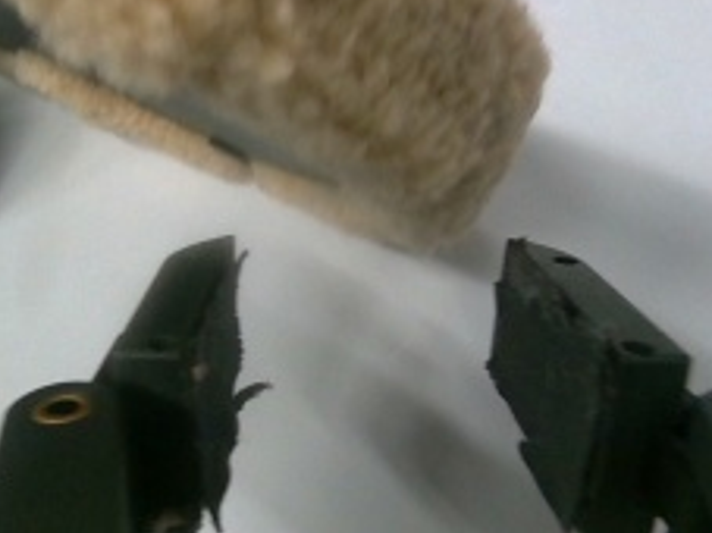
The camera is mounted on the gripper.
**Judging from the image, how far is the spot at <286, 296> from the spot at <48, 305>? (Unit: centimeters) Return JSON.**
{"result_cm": 6.0}

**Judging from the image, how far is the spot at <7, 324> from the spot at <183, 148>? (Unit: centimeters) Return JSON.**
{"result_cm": 6.0}

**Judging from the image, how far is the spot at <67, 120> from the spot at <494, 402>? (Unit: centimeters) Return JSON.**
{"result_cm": 13.4}

